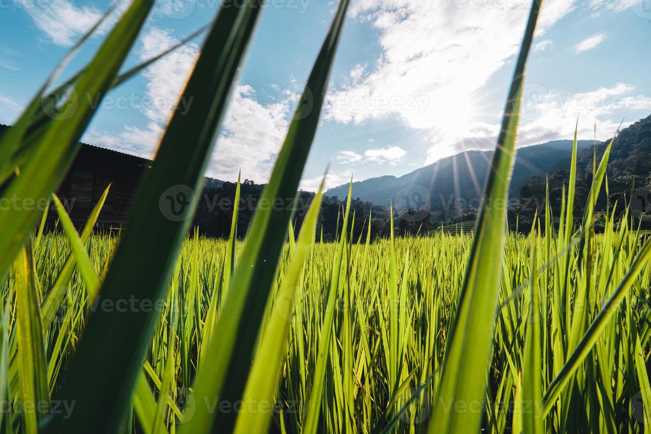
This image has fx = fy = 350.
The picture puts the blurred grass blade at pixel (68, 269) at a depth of 393mm.
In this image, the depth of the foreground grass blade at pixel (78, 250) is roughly 363mm.
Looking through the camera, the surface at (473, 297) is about 341mm away.
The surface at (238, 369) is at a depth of 337mm.
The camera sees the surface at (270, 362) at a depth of 341mm.
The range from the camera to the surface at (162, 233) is 333mm.
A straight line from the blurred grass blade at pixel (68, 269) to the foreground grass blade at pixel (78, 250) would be 50mm long.
